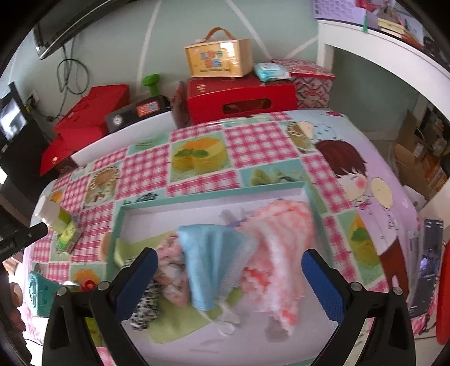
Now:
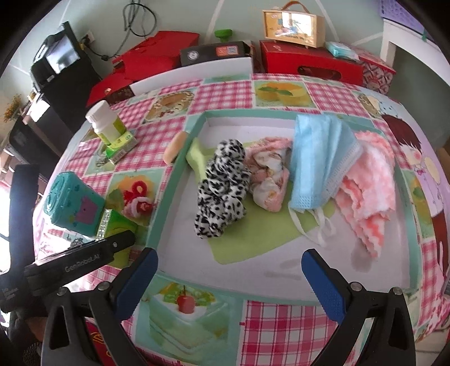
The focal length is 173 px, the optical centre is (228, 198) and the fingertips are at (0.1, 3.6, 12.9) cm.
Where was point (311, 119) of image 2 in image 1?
[189, 235]
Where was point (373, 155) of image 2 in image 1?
[271, 246]
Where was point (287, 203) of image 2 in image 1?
[190, 302]
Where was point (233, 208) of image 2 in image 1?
[145, 315]
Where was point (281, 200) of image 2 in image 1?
[186, 299]
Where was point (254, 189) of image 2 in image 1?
[163, 291]
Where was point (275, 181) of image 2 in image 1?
[176, 286]
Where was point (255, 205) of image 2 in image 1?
[169, 301]
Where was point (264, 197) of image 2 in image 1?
[172, 297]
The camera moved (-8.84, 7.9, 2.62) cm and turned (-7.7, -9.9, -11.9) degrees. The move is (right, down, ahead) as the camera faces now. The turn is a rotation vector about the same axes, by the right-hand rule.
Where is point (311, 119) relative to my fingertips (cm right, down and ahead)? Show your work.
Match in image 1: (189, 235)
Lens distortion: too large to triangulate
Depth by eye ~ 13.2 cm
Right of the camera ~ 7.6 cm
Down from the camera ~ -7.2 cm
Offset = (right, down, depth) - fingertips = (7.6, -7.2, 13.2) - (0.1, 3.6, 12.9) = (7.5, -10.8, 0.3) cm
Would the fingertips close on that exact spot? no
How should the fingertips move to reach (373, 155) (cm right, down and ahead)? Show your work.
Match in image 1: (271, 246)
Lens distortion: too large to triangulate
Depth by eye ~ 12.5 cm
Right of the camera ~ 14.8 cm
Down from the camera ~ -4.4 cm
Offset = (right, down, depth) - fingertips = (14.8, -4.4, 12.5) - (0.1, 3.6, 12.9) = (14.7, -8.0, -0.4) cm
Would the fingertips close on that exact spot? no
